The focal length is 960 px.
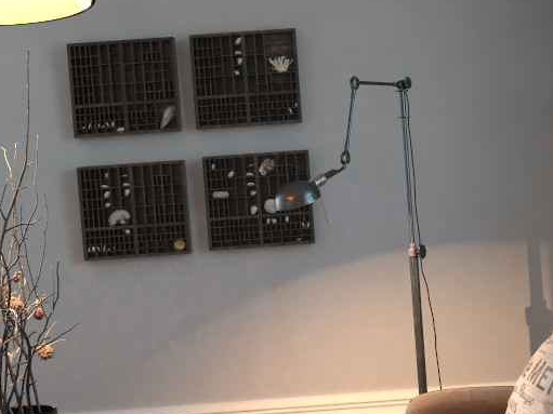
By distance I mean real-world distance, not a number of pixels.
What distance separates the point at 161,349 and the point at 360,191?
1131 mm

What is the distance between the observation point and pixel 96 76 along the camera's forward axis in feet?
14.1

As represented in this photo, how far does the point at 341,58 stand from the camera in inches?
169

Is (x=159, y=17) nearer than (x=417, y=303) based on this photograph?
No

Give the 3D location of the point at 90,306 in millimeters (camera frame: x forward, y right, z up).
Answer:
(4334, -825, -444)

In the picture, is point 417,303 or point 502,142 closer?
point 417,303

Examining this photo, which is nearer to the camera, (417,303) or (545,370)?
(545,370)

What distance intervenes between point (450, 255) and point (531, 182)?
0.49m

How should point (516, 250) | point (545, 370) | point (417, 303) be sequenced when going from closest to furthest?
1. point (545, 370)
2. point (417, 303)
3. point (516, 250)

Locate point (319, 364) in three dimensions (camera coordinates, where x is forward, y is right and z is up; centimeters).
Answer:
(427, 19, -70)

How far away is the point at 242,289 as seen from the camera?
4.29 meters

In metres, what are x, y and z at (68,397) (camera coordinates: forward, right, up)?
(4.33, -0.92, -0.85)

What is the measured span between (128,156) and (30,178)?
0.44 meters

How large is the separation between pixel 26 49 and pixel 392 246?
6.08 ft

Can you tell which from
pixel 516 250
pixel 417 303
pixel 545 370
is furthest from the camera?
pixel 516 250

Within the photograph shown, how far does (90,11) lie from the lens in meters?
4.35

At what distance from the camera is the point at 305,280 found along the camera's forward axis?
4278 millimetres

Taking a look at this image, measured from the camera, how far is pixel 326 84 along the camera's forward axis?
4284mm

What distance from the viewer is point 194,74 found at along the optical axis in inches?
167

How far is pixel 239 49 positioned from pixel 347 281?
114cm

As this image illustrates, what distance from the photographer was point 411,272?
346 cm

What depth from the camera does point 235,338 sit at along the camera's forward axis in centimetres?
429

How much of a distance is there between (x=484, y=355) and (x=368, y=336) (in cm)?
52
